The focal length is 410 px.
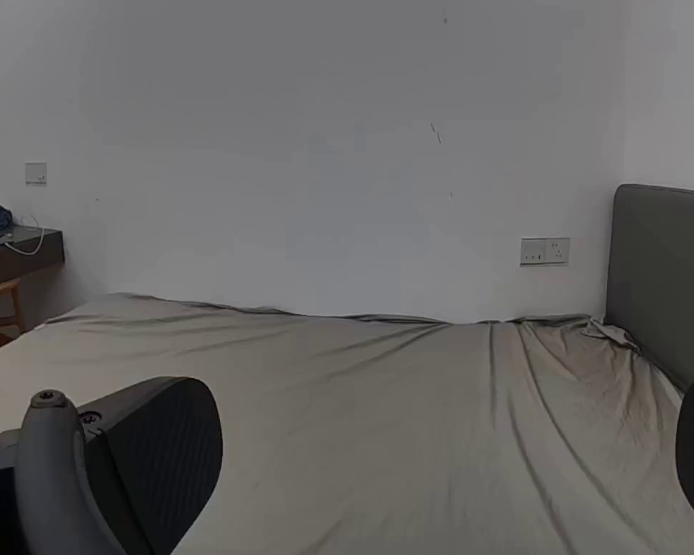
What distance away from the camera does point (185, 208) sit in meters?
1.466

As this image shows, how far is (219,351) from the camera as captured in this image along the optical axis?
47.59 inches

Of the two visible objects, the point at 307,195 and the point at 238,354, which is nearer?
the point at 238,354

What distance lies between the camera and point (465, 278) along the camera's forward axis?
1.368 m

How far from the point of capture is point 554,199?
1.240m

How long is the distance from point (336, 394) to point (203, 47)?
4.047 ft

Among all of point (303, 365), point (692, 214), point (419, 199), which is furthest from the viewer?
point (419, 199)

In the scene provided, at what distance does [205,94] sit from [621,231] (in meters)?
1.534

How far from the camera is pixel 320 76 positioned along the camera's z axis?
1254 mm

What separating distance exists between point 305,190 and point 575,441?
109.1 cm

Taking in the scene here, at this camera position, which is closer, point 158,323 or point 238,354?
point 238,354

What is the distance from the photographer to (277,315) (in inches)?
58.73

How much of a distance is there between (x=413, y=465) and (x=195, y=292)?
111.2 centimetres

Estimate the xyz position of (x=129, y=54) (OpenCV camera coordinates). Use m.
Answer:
(-0.917, -0.805, 1.344)

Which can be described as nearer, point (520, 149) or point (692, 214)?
point (692, 214)

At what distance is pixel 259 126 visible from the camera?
4.380 feet

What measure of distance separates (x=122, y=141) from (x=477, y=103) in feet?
4.453

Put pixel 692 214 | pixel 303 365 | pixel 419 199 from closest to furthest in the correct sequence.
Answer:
pixel 692 214, pixel 303 365, pixel 419 199

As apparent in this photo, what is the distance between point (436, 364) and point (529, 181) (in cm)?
67.7

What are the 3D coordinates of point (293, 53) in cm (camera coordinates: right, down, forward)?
(-21.1, -73.8, 124.6)

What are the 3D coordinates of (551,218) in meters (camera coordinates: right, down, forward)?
(0.691, -0.185, 1.261)

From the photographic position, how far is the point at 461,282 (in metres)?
1.375

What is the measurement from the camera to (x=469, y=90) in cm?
118.6
